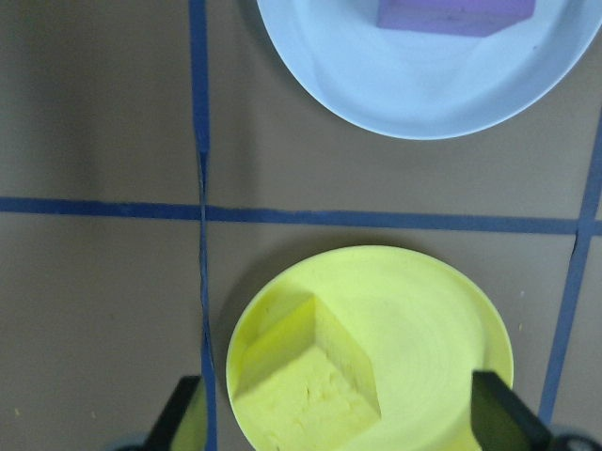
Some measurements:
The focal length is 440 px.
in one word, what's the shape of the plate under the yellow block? round
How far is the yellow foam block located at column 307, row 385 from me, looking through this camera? 255 millimeters
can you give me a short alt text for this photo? a yellow block on a yellow plate and a purple block on a pale blue plate, on a surface marked with blue lines.
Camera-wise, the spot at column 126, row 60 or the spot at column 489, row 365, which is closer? the spot at column 126, row 60
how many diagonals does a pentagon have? five diagonals
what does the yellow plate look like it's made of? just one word plastic
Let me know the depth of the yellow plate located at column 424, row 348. 318 millimeters
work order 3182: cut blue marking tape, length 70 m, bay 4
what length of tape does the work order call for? the work order calls for 70 m of tape.
